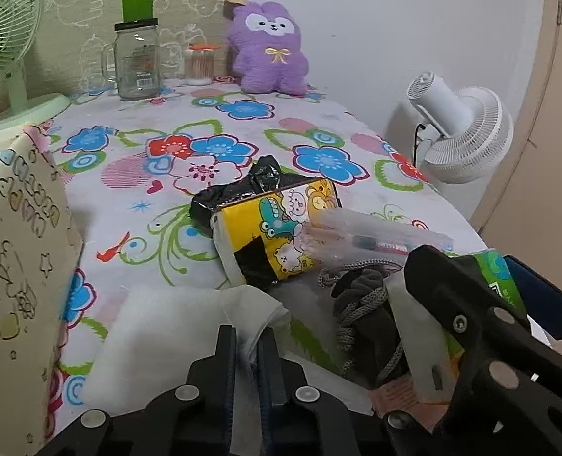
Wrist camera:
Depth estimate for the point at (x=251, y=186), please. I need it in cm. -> ~19.3 cm
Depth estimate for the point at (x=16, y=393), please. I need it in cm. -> ~7.0 cm
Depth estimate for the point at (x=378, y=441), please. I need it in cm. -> ~6.0 cm
